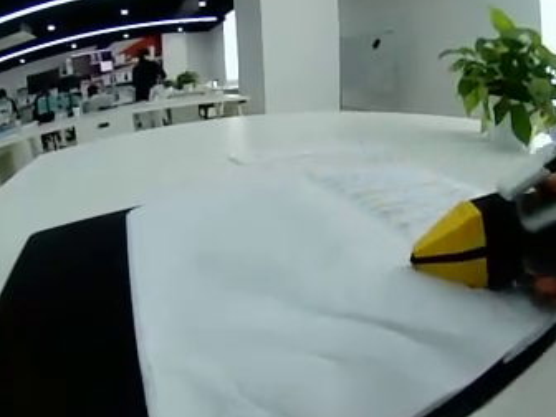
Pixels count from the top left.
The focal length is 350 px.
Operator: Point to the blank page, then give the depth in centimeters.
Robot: [268, 306], 18 cm
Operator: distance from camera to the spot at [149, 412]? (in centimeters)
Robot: 12 cm
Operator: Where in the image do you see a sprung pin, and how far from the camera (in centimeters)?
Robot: no sprung pin in view
